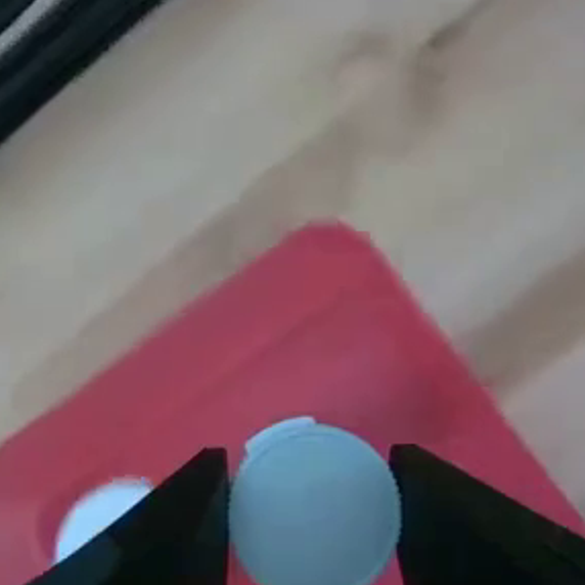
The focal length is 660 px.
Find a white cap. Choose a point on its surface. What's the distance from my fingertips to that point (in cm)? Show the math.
Where the fingertips would meet: pixel (306, 476), depth ≈ 11.0 cm
White cap: pixel (313, 489), depth ≈ 9.4 cm
Forward = object depth - fingertip depth = 9.4 - 11.0 = -1.6 cm
Right of the fingertips ≈ 0.0 cm
Down from the fingertips ≈ -0.1 cm
Total distance = sqrt(forward^2 + right^2 + down^2) = sqrt((-1.6)^2 + 0.0^2 + (-0.1)^2) = 1.6 cm
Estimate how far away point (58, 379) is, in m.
0.28
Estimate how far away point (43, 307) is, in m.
0.29
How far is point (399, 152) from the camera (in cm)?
25.4
